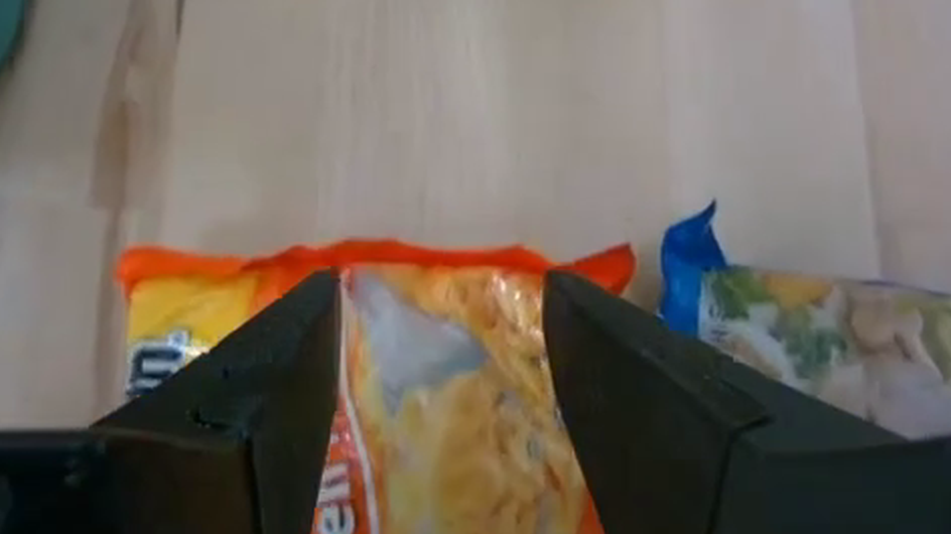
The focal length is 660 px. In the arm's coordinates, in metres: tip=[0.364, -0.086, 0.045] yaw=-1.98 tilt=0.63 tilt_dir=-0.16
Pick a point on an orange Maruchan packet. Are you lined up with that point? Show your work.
Orange Maruchan packet: pixel (452, 468)
Going straight down, the gripper lands at: (456, 307)
Gap right in the image ≈ -0.001 m
Gap up in the image ≈ -0.030 m
Image right, in the arm's axes = (cos(yaw), sin(yaw)) = (cos(-1.98), sin(-1.98)) = (-0.398, -0.917)
Image up, in the arm's axes = (-sin(yaw), cos(yaw)) = (0.917, -0.398)
Move = gap right × image right + gap up × image up = -0.001 × (-0.398, -0.917) + (-0.030) × (0.917, -0.398) = (-0.027, 0.013) m
New position = tip + move = (0.364, -0.086) + (-0.027, 0.013) = (0.337, -0.073) m
Distance to move = √((-0.027)² + 0.013²) = 0.030 m
Lined up (within 0.02 m)? 0.030 ≥ 0.02, so no
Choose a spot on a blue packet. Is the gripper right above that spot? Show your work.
Blue packet: pixel (905, 355)
Going straight down, the gripper lands at: (456, 307)
Gap right in the image ≈ 0.078 m
Gap up in the image ≈ -0.010 m
Image right, in the arm's axes = (cos(yaw), sin(yaw)) = (cos(-1.98), sin(-1.98)) = (-0.398, -0.917)
Image up, in the arm's axes = (-sin(yaw), cos(yaw)) = (0.917, -0.398)
Move = gap right × image right + gap up × image up = 0.078 × (-0.398, -0.917) + (-0.010) × (0.917, -0.398) = (-0.040, -0.068) m
New position = tip + move = (0.364, -0.086) + (-0.040, -0.068) = (0.324, -0.154) m
Distance to move = √((-0.040)² + (-0.068)²) = 0.079 m
Lined up (within 0.02 m)? 0.079 ≥ 0.02, so no
